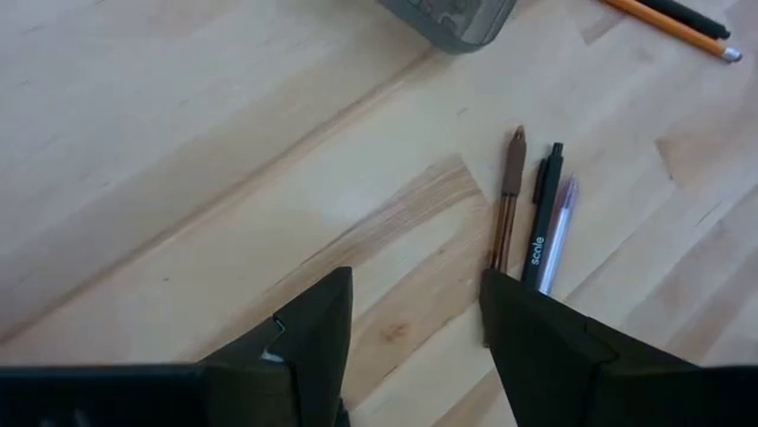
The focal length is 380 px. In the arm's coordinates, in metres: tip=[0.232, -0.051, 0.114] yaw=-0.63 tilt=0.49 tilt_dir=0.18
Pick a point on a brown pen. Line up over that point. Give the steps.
Brown pen: pixel (509, 202)
Spot straight below the gripper: (329, 251)
Gap right in the picture ≈ 0.115 m
Gap up in the picture ≈ 0.029 m
Picture right, in the arm's axes = (cos(yaw), sin(yaw)) = (cos(-0.63), sin(-0.63)) = (0.808, -0.589)
Picture up, in the arm's axes = (-sin(yaw), cos(yaw)) = (0.589, 0.808)
Move = gap right · picture right + gap up · picture up = 0.115 · (0.808, -0.589) + 0.029 · (0.589, 0.808) = (0.110, -0.044) m
New position = tip + move = (0.232, -0.051) + (0.110, -0.044) = (0.342, -0.095) m
Distance to move = √(0.110² + (-0.044)²) = 0.118 m
Lined up before moving (within 0.02 m)? 0.118 ≥ 0.02, so no
